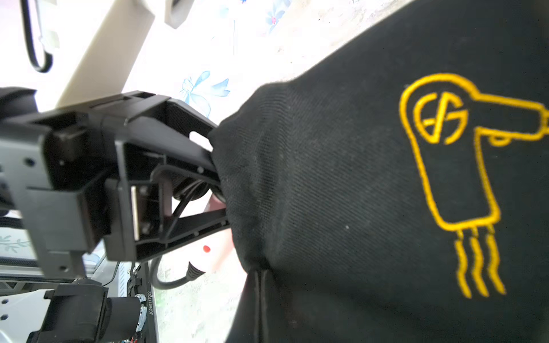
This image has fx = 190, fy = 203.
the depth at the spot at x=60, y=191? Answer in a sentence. Measured from the camera, the spot at x=60, y=191 is 6.8 cm away.
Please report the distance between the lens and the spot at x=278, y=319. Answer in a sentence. The distance from the camera to the spot at x=278, y=319 is 6.4 cm.
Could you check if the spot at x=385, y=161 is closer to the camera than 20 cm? Yes
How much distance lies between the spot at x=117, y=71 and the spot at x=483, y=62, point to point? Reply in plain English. Straight-line distance, the spot at x=117, y=71 to the spot at x=483, y=62: 15.2 cm.
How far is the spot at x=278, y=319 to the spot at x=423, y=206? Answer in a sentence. In the real scene, the spot at x=278, y=319 and the spot at x=423, y=206 are separated by 6.2 cm, point to point.
